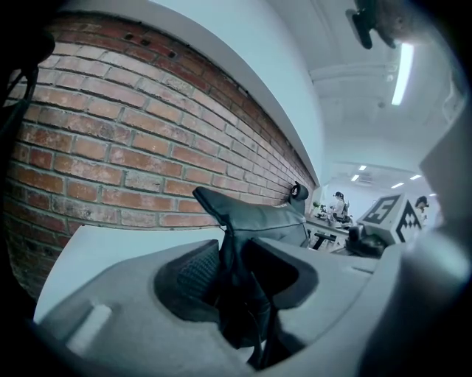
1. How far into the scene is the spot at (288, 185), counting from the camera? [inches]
40.0 in
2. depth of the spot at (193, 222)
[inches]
16.6 in
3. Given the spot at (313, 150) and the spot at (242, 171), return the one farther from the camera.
the spot at (313, 150)
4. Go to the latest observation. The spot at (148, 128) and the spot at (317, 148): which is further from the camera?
the spot at (317, 148)
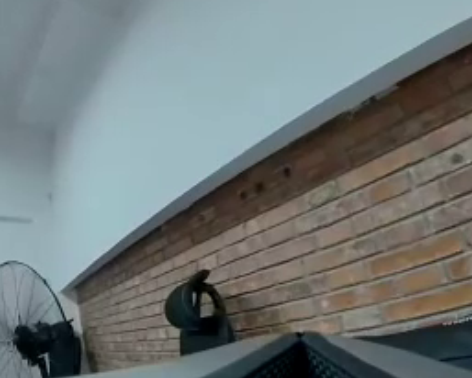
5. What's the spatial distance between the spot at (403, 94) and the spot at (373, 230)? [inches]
13.8 in
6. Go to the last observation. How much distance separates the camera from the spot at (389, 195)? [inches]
23.0 in
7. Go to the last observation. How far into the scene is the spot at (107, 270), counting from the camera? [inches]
70.9 in
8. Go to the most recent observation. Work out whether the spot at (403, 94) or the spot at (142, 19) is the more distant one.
the spot at (142, 19)
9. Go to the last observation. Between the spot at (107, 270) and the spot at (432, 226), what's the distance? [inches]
74.2 in
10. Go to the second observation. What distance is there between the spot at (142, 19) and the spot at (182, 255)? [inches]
54.3 in
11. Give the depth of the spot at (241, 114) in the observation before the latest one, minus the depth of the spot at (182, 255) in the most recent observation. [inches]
-26.8 in
